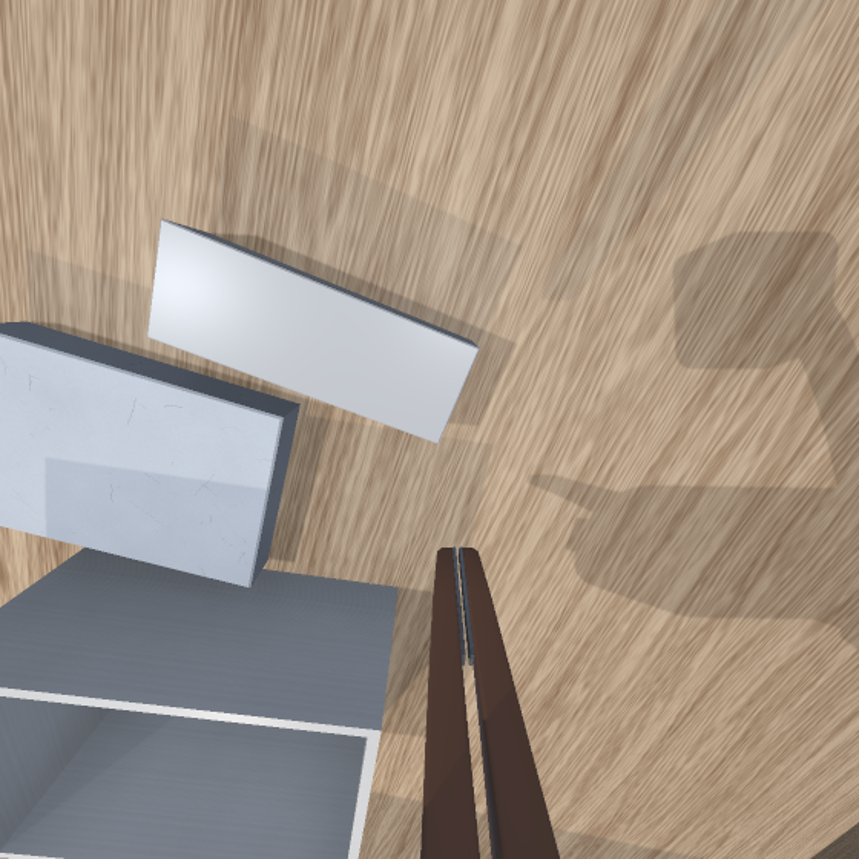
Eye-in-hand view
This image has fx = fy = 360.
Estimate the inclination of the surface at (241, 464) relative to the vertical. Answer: 90 degrees
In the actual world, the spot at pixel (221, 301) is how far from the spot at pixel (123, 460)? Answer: 76 millimeters
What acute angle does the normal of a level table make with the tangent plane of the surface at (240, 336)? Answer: 90 degrees
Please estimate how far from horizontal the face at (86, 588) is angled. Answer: 90 degrees
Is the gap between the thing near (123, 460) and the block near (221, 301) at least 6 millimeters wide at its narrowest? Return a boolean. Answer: true
